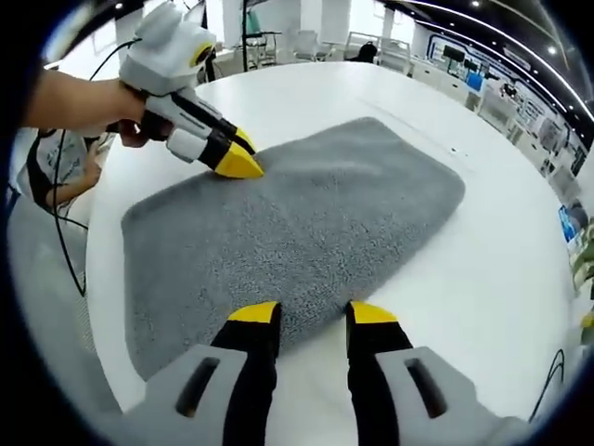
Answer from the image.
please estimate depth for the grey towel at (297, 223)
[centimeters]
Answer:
The depth is 15.4 centimeters.
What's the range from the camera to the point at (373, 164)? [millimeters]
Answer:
202 millimeters from the camera.
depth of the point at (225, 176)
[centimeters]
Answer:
Somewhere near 18.3 centimeters.
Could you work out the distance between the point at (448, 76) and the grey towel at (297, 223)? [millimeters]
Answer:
They're about 2695 millimeters apart.
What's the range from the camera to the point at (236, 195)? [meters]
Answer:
About 0.167 meters from the camera.
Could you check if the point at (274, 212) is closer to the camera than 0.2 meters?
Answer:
yes
